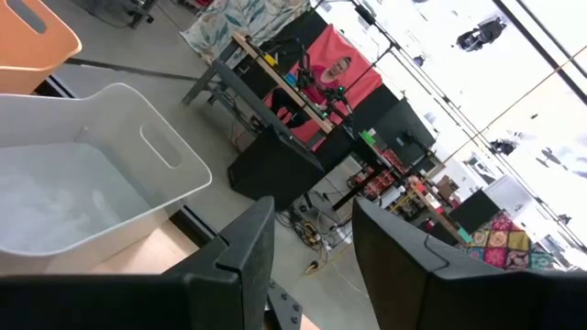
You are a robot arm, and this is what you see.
To grasp the orange bin @ [39, 41], the jaws have to slide left.
